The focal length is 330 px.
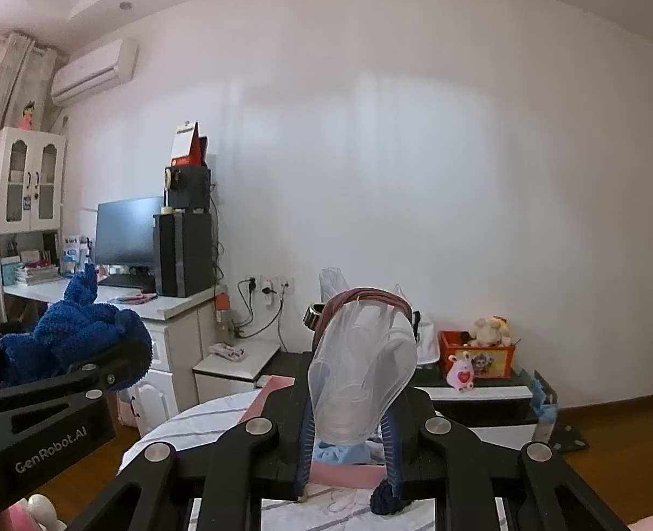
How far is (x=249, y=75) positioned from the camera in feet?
5.185

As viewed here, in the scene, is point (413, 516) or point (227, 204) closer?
point (413, 516)

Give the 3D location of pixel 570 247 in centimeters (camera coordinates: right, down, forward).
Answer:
(127.0, -10.9, 140.8)

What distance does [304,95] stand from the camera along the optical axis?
154.6cm

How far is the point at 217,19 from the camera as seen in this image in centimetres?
157.8

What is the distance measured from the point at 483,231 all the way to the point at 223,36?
1.828 metres

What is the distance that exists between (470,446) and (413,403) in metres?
0.024

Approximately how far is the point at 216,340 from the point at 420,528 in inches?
57.14

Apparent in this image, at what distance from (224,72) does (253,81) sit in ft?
0.666

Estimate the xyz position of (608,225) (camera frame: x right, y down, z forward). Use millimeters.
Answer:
(1543, -246, 1352)

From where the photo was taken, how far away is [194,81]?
64.33 inches

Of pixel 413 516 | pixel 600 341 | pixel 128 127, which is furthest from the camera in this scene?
pixel 128 127

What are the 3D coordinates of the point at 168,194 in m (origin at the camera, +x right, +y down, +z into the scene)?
(-0.743, -0.339, 1.427)

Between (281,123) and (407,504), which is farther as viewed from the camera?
(281,123)

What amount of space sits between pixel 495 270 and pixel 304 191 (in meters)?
1.007

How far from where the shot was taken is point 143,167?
173.4 cm

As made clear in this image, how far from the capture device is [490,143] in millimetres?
1429

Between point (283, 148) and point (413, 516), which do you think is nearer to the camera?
point (413, 516)

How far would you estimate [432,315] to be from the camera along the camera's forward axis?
1.555 m

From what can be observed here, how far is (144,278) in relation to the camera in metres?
1.658

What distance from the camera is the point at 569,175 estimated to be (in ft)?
4.494

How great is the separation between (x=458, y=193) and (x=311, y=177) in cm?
70.9

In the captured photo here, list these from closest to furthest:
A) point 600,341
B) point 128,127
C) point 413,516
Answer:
point 413,516
point 600,341
point 128,127
